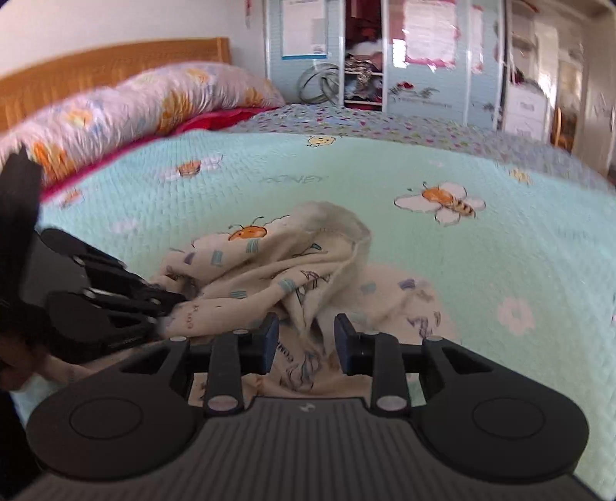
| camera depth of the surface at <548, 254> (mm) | 322 |
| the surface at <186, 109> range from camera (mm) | 924 |
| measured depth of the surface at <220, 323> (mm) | 165 |
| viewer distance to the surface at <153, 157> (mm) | 740 |
